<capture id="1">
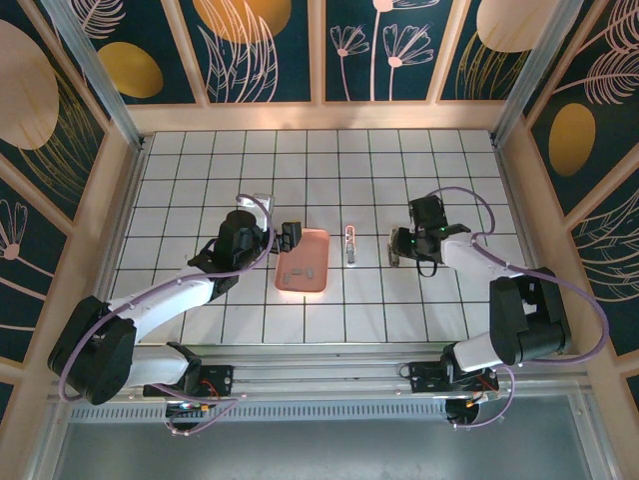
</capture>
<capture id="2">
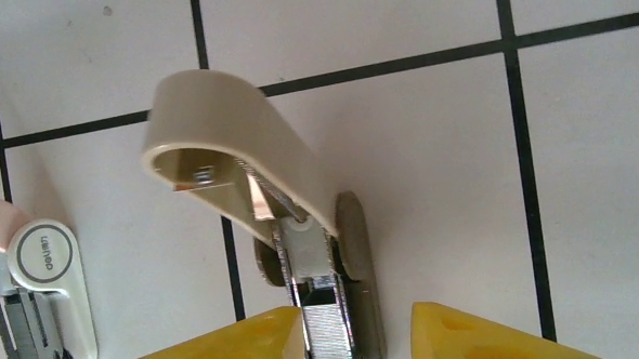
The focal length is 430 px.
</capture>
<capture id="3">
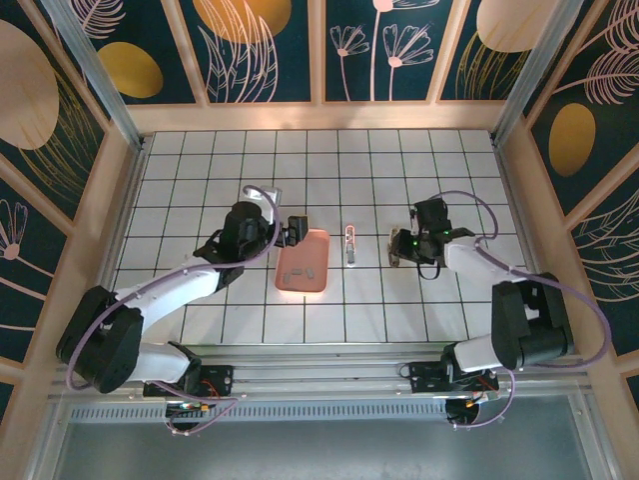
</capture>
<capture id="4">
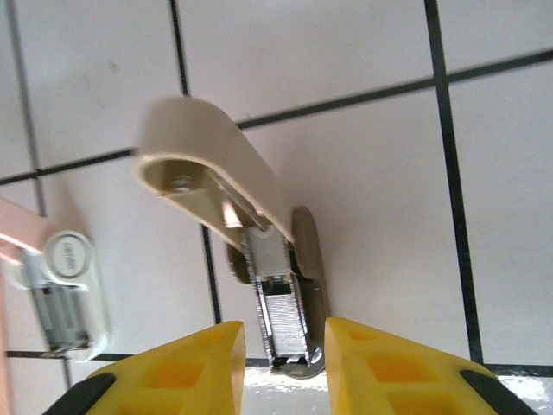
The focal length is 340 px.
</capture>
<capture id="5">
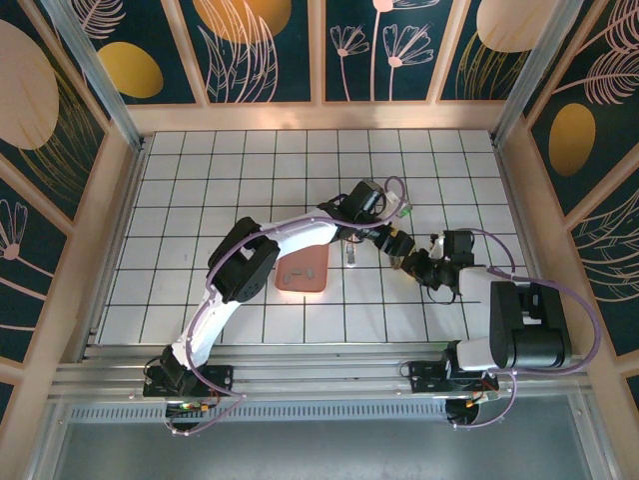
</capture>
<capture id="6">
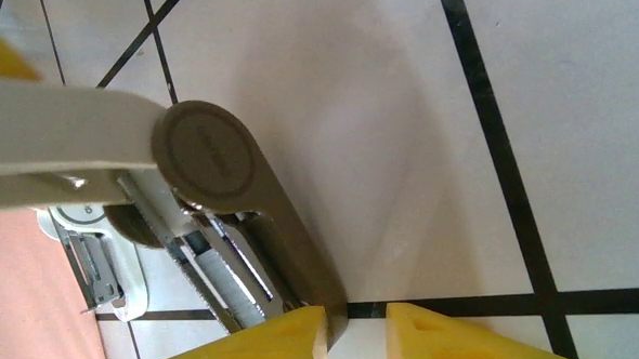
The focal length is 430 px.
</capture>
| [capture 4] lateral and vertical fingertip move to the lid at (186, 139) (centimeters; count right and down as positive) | (-2.0, -5.4) |
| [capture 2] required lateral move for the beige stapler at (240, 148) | left |
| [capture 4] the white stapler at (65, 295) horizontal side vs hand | left |
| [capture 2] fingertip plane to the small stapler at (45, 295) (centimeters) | 5.2 |
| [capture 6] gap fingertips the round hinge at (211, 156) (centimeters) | 4.8 |
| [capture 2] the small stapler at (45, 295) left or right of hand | left |
